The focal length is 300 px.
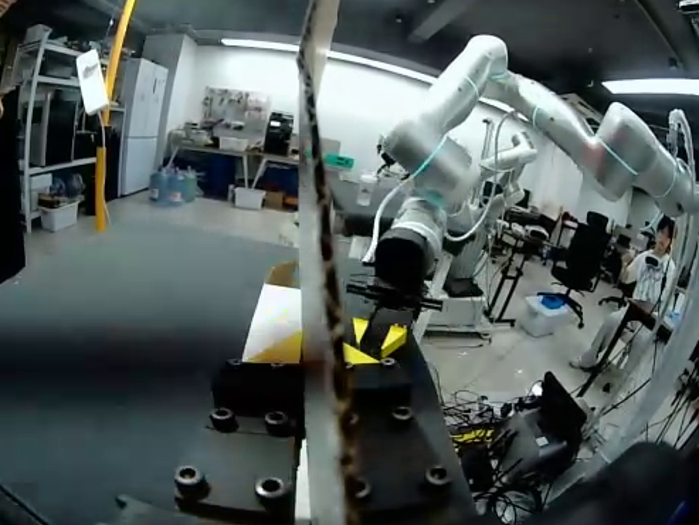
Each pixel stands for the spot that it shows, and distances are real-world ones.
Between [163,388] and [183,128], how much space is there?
4.870 m

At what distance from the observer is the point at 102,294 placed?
34.0 centimetres

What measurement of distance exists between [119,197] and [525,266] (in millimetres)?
6004

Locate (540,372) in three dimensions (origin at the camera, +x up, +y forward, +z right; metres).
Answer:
(-0.791, 1.665, 1.331)

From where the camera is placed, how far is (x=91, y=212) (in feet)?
7.602

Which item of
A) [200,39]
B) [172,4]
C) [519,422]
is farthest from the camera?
[200,39]

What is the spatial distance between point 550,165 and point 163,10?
769.7 centimetres

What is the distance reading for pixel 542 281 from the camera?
11.787 feet

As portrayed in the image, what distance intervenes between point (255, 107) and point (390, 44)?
240.8 cm

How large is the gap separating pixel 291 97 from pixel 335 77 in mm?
794

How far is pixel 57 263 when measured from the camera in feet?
1.140

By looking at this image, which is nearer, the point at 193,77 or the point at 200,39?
the point at 200,39

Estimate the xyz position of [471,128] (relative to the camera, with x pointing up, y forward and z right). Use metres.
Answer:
(2.310, 4.689, 2.264)

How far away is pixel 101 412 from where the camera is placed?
0.185 m

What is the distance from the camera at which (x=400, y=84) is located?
429.4cm

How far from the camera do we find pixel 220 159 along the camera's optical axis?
397.3cm

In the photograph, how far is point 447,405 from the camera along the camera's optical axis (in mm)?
1316

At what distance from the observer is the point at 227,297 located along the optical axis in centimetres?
44.9

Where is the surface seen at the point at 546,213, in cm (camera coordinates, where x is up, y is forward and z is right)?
(82.0, 499.3, 396.7)

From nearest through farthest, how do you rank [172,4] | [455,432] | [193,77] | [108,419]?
[108,419]
[455,432]
[172,4]
[193,77]

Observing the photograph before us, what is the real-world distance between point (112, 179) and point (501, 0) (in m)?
5.295

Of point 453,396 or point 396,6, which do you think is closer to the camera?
point 453,396

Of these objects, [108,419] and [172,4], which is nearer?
[108,419]
